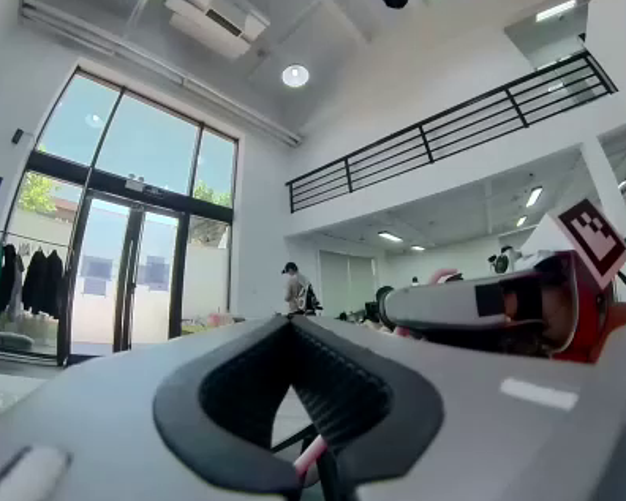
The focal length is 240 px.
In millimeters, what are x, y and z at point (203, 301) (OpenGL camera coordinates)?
(-1802, -892, -3773)

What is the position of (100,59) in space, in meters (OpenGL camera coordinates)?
(-3.381, 2.872, -2.124)

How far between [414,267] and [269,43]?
765.5 centimetres

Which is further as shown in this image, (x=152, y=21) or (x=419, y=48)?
(x=419, y=48)

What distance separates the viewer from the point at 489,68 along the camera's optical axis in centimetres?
275.6

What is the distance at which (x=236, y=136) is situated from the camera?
15.072 feet

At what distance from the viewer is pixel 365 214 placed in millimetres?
4049

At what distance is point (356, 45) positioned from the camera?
3.95m

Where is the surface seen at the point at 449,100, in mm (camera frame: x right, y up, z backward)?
(2373, 2403, -3221)

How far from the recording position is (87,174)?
2394mm

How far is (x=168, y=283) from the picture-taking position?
336.0 centimetres

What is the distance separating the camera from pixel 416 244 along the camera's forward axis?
671.4 centimetres

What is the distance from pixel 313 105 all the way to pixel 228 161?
99.64 inches

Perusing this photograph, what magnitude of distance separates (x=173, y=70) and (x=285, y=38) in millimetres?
2395

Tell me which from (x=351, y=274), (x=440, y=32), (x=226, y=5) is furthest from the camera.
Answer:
(x=351, y=274)

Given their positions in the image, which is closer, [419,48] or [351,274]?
[419,48]

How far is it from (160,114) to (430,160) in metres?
4.80

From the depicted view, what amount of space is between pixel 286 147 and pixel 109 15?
15.640 feet

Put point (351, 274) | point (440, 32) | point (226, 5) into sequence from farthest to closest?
point (351, 274), point (440, 32), point (226, 5)

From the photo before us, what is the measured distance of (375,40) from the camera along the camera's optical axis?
4.01 metres

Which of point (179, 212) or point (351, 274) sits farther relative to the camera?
point (351, 274)

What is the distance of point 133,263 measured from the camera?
9.693 feet

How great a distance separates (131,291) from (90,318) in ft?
2.24
